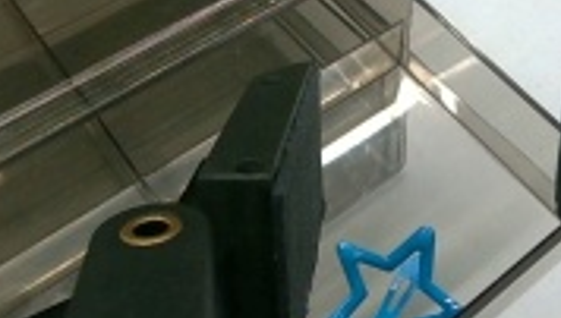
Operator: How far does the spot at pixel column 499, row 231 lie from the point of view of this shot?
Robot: Its depth is about 9.0 inches.
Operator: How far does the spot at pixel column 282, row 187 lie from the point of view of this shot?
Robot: Its depth is about 3.2 inches.
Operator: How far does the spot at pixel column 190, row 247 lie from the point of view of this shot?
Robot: Its depth is about 3.0 inches.
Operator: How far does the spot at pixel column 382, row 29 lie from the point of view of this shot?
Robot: Its depth is about 6.6 inches.
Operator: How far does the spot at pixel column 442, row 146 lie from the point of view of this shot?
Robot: Its depth is about 9.9 inches.
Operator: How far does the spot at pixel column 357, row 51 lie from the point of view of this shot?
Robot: Its depth is about 6.7 inches.
